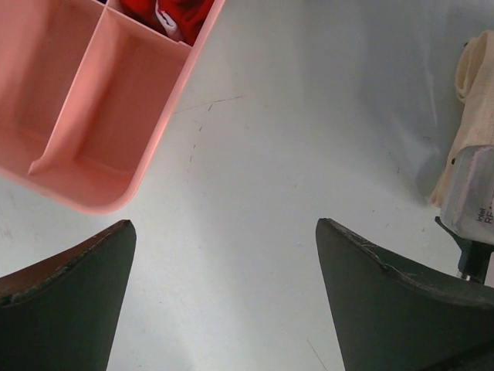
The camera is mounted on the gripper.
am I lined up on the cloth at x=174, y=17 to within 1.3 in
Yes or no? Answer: No
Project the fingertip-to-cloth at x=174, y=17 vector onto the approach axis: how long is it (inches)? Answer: Along where the gripper points, the separation between its tips and the cloth at x=174, y=17 is 5.1 in.
